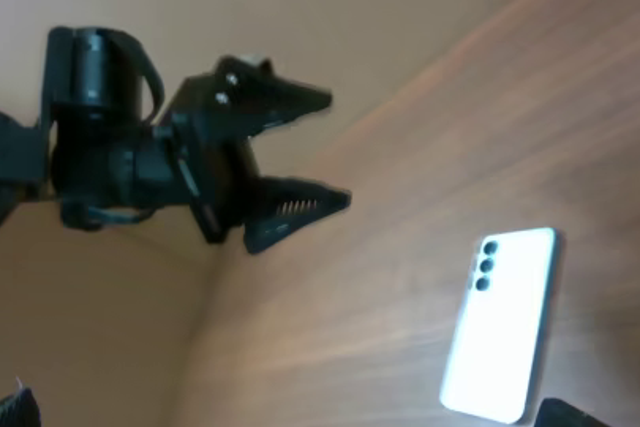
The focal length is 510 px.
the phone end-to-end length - 148 mm.
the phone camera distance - 385 mm.
